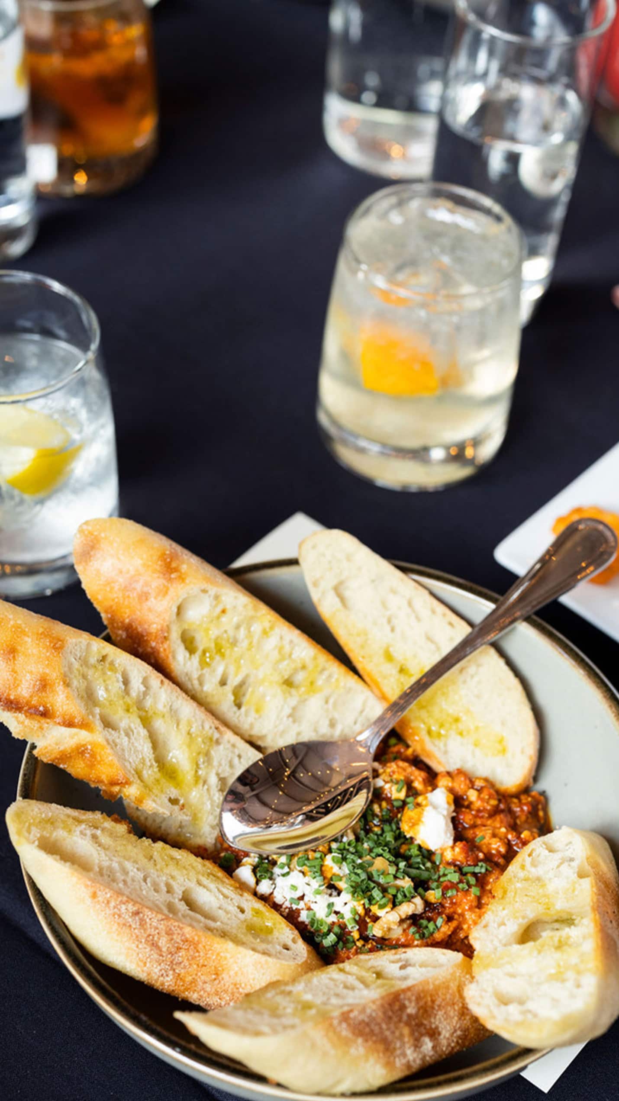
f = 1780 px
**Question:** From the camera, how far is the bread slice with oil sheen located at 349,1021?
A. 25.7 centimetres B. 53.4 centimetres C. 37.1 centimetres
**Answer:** B. 53.4 centimetres

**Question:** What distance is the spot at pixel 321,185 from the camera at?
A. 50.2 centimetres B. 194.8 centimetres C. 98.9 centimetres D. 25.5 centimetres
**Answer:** C. 98.9 centimetres

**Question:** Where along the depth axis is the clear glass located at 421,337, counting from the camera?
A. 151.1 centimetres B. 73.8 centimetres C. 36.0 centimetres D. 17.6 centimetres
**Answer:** B. 73.8 centimetres

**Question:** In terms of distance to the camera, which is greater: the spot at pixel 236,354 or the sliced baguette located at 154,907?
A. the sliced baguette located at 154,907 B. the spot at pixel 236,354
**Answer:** B. the spot at pixel 236,354

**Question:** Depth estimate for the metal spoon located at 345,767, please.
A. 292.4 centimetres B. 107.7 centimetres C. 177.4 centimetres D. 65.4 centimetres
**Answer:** D. 65.4 centimetres

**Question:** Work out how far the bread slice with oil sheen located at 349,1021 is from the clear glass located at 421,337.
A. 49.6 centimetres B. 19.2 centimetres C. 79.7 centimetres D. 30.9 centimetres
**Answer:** D. 30.9 centimetres

